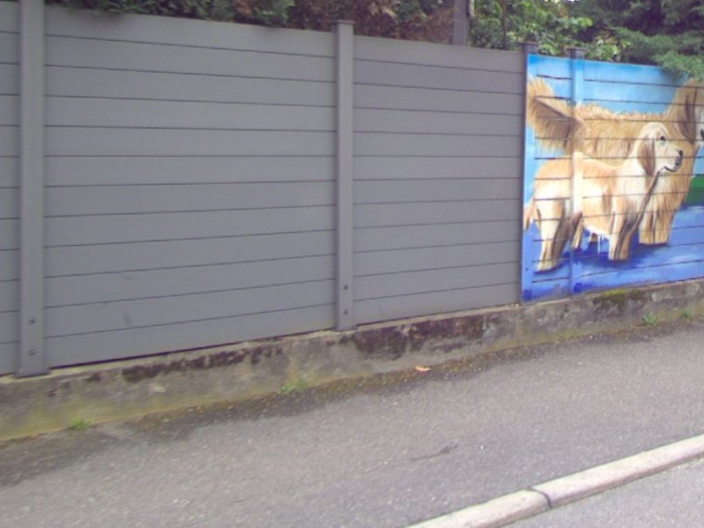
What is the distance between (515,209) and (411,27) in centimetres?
155

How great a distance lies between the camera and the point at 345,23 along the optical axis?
5.75 m

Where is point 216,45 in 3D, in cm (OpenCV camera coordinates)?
(-76, -120, 537)

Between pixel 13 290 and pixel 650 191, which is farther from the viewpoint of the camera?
pixel 650 191

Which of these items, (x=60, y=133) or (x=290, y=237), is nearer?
(x=60, y=133)

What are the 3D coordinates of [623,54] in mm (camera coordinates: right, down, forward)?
(2445, -1806, 7959)

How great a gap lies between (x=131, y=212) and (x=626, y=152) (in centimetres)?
400

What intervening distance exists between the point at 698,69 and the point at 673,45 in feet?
1.47

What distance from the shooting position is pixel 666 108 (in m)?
7.44

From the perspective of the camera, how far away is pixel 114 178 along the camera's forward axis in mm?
5184

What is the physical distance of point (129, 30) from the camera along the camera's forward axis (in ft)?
16.7

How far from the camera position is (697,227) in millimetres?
7810

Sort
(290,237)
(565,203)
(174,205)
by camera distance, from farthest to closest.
(565,203) > (290,237) > (174,205)

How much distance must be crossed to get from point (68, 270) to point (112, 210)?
0.36m

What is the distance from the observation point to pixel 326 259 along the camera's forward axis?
233 inches

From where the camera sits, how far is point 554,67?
6744 millimetres

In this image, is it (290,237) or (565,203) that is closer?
(290,237)

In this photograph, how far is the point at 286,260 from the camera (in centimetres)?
574

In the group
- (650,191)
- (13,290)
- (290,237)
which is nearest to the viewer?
(13,290)

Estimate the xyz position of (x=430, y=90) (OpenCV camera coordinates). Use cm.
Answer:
(53, -113, 620)

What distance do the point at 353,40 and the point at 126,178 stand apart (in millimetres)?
1601

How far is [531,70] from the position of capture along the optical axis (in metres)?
6.59

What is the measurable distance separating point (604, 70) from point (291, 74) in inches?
109
